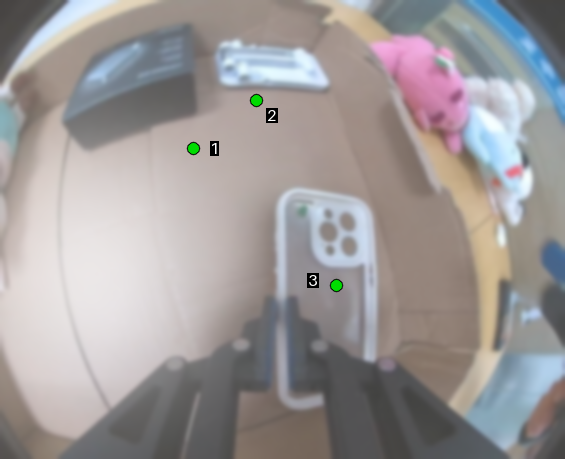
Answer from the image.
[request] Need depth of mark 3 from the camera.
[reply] It's about 152 mm away.
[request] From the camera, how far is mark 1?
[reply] That's 135 mm.
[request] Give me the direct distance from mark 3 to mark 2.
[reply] Roughly 164 mm.
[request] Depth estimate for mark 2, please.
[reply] Approximately 155 mm.
